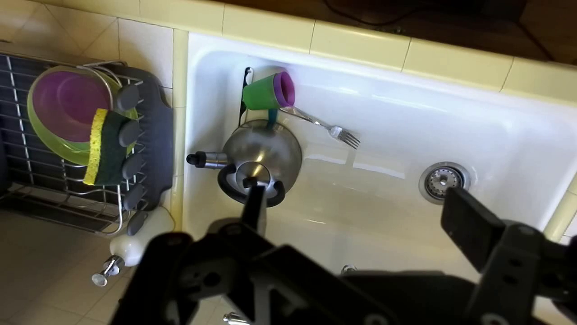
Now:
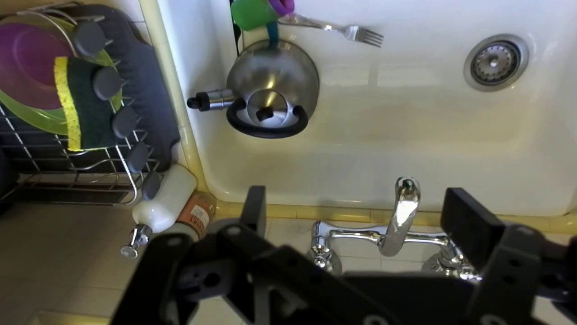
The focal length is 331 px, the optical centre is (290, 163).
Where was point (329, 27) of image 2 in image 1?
[318, 123]
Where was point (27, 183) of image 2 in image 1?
[17, 193]
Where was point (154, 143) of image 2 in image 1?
[148, 185]
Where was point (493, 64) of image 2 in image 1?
[442, 183]
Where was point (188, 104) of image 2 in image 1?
[187, 159]
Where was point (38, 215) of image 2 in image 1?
[11, 223]
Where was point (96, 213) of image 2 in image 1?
[69, 233]
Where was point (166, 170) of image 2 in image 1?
[150, 210]
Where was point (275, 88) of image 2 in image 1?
[263, 162]
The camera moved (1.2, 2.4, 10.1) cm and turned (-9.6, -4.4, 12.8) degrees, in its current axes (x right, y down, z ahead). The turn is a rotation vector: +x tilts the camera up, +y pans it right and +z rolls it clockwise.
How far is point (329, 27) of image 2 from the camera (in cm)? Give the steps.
Match in image 1: (318, 123)
Lens distortion: small
With the camera's turn undone = (318, 123) rotated by (9.6, 4.4, -12.8) degrees = (329, 56)
Parallax in y = 56 - 27 = 29 px
Pixels from centre = 56 - 163 = -107 px
Depth = (focal length · move down - pixels from centre · move ahead) / parallax = (331 · 2.4 - (-107) · 10.1) / 29 = (794.4 - (-1080.7)) / 29 = 1875.1 / 29 = 64.7 cm
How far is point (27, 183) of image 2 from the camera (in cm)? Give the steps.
Match in image 1: (17, 193)
Lens distortion: small
With the camera's turn undone = (17, 193) rotated by (9.6, 4.4, -12.8) degrees = (67, 191)
Parallax in x = 67 - 27 = 40 px
Pixels from centre = 67 - 290 = -223 px
Depth = (focal length · move right - pixels from centre · move ahead) / parallax = (331 · 1.2 - (-223) · 10.1) / 40 = (397.2 - (-2252.3)) / 40 = 2649.5 / 40 = 66.2 cm
